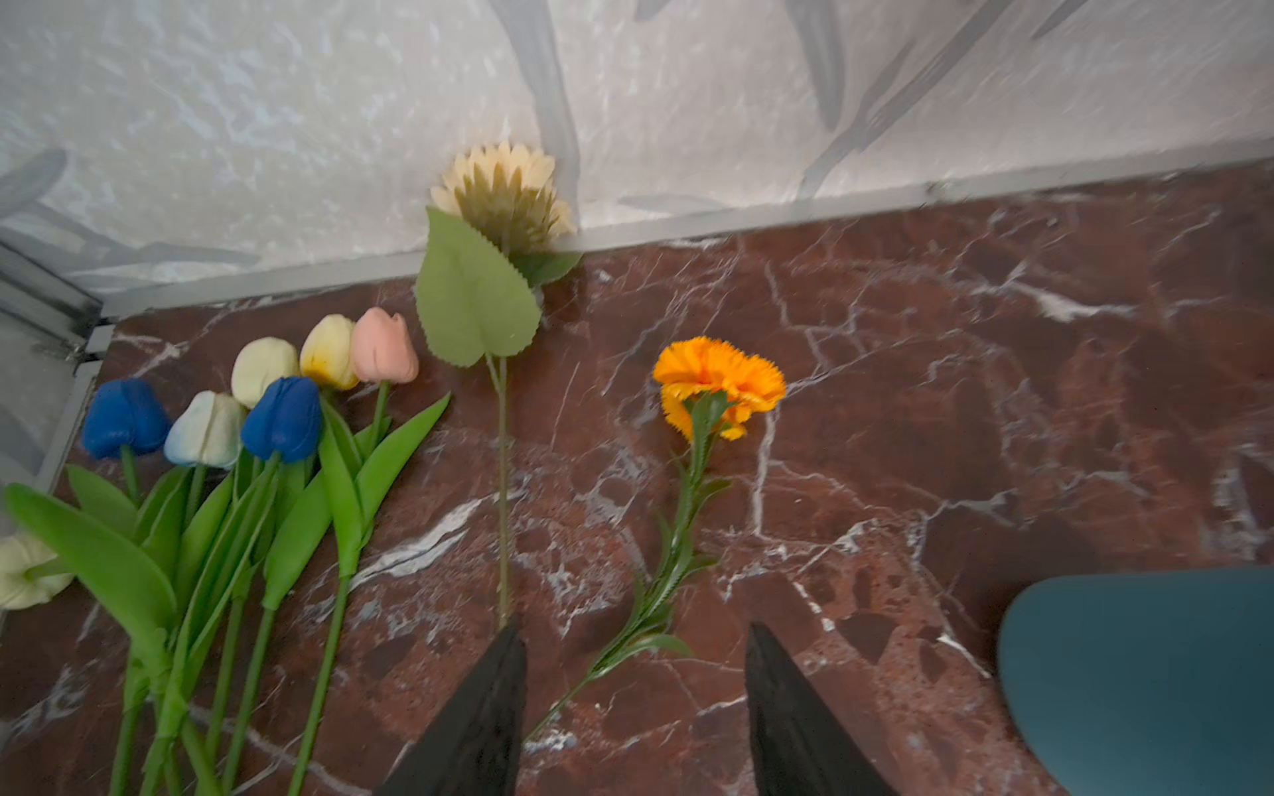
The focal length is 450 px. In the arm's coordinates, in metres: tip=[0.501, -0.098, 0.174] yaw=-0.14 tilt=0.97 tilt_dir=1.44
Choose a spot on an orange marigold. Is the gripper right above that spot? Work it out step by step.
Orange marigold: pixel (717, 382)
Going straight down, the gripper lands at: (634, 657)
Error right in the image ≈ 0.046 m
Error up in the image ≈ 0.121 m
Image right, in the arm's axes = (cos(yaw), sin(yaw)) = (cos(-0.14), sin(-0.14)) = (0.990, -0.140)
Image up, in the arm's axes = (-sin(yaw), cos(yaw)) = (0.140, 0.990)
Move = error right * image right + error up * image up = 0.046 * (0.990, -0.140) + 0.121 * (0.140, 0.990) = (0.062, 0.113) m
Goal = tip + move = (0.501, -0.098) + (0.062, 0.113) = (0.563, 0.015) m
Length of the move = sqrt(0.062^2 + 0.113^2) = 0.129 m
Lined up (within 0.02 m)? 0.129 >= 0.02, so no
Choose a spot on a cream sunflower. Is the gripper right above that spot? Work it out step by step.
Cream sunflower: pixel (503, 193)
Going straight down, the gripper lands at: (634, 657)
Error right in the image ≈ -0.086 m
Error up in the image ≈ 0.255 m
Image right, in the arm's axes = (cos(yaw), sin(yaw)) = (cos(-0.14), sin(-0.14)) = (0.990, -0.140)
Image up, in the arm's axes = (-sin(yaw), cos(yaw)) = (0.140, 0.990)
Move = error right * image right + error up * image up = -0.086 * (0.990, -0.140) + 0.255 * (0.140, 0.990) = (-0.049, 0.264) m
Goal = tip + move = (0.501, -0.098) + (-0.049, 0.264) = (0.452, 0.166) m
Length of the move = sqrt((-0.049)^2 + 0.264^2) = 0.269 m
Lined up (within 0.02 m)? 0.269 >= 0.02, so no
